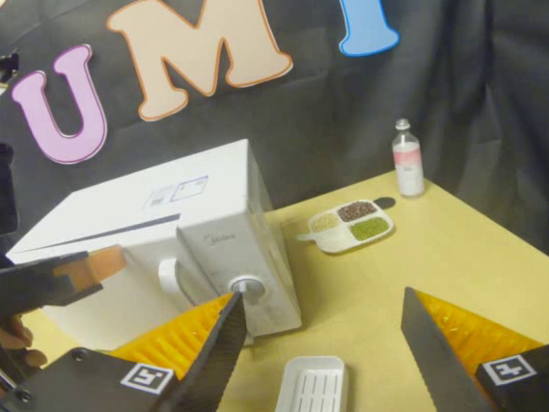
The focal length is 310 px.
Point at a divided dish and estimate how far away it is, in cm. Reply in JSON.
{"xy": [347, 226], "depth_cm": 62.2}
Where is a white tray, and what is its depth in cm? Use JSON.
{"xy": [309, 402], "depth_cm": 25.7}
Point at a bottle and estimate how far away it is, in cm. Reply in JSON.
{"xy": [408, 158], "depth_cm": 64.1}
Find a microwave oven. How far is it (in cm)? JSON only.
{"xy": [162, 237], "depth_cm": 29.2}
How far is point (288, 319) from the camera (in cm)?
37.6
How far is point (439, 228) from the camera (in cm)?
55.2
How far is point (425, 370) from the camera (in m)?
0.094
